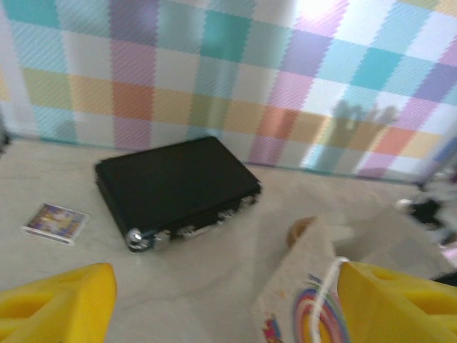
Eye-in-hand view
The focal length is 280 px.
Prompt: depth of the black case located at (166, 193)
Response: 53.3 cm

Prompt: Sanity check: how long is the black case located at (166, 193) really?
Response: 29.6 cm

